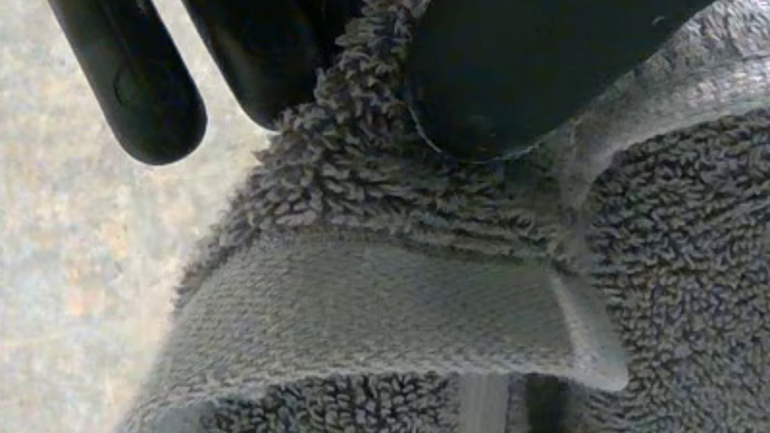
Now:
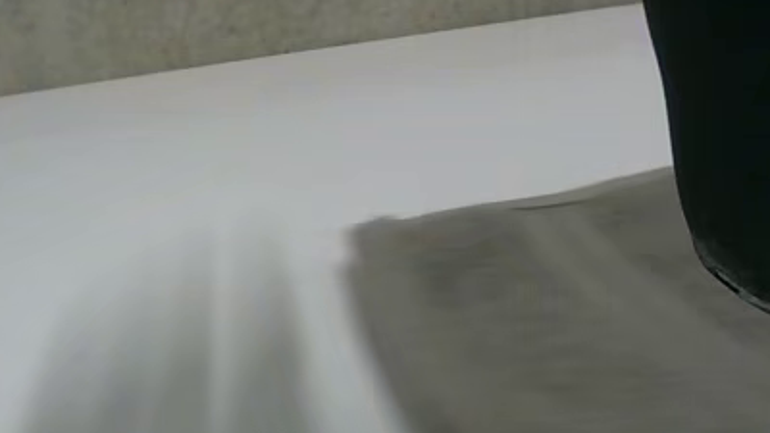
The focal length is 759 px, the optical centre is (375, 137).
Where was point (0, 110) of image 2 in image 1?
out of view
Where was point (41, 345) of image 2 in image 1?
out of view
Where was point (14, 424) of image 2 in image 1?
out of view
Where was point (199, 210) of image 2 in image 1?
out of view
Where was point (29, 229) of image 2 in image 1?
out of view
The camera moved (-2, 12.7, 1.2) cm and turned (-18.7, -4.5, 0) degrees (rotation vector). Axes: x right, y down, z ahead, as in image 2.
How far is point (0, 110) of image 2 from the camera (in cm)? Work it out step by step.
Match in image 1: out of view, so can't triangulate
Depth by eye ~ 63.4 cm
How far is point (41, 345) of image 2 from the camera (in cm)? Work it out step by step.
Match in image 1: out of view, so can't triangulate
Depth by eye ~ 28.8 cm
